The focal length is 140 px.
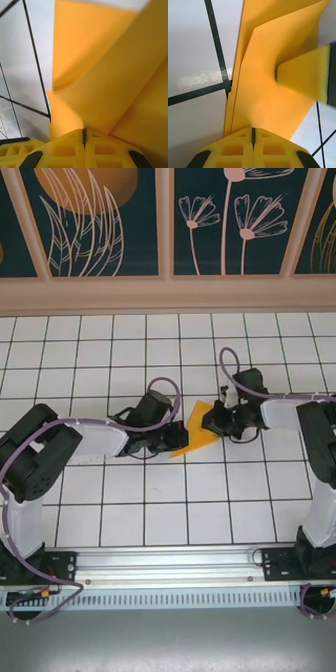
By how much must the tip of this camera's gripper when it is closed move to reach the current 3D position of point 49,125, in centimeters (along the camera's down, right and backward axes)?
(0.4, -3.3, -3.7)

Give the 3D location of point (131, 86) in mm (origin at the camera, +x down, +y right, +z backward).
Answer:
(1, 21, -61)

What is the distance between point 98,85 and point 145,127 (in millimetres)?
30

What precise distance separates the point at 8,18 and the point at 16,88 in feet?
0.250

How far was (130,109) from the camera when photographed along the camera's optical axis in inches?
2.58

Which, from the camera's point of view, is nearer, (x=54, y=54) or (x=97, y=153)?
(x=97, y=153)

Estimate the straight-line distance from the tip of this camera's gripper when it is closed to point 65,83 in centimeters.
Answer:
3.8

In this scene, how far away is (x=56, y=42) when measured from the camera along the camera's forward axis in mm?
89

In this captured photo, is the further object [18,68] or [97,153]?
[18,68]

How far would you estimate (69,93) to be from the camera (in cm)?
9.3

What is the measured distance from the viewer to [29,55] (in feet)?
0.390

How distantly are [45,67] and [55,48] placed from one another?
22 mm

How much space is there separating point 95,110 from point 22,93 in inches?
4.25

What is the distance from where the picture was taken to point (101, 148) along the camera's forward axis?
71 mm

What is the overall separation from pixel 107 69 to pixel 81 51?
0.019 metres

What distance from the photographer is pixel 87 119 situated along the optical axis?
0.289ft

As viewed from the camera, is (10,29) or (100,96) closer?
(100,96)

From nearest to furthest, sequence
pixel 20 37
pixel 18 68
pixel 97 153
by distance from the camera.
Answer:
pixel 97 153 → pixel 20 37 → pixel 18 68

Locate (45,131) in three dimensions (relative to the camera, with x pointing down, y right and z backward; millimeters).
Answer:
(49, -40, -142)

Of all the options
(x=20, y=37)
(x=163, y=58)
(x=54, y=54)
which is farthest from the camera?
(x=20, y=37)

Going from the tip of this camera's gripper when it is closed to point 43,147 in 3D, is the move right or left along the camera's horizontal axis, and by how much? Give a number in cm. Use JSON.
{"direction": "left", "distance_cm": 2.1}

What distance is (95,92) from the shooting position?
0.076 metres

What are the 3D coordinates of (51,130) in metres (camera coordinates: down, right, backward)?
(0.044, -0.031, -0.130)

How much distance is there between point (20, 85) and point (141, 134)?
0.133 meters

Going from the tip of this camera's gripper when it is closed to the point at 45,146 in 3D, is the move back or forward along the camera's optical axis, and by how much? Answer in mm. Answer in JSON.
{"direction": "back", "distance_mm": 25}

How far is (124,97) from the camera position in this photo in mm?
65

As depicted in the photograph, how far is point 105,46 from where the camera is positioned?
0.213 feet
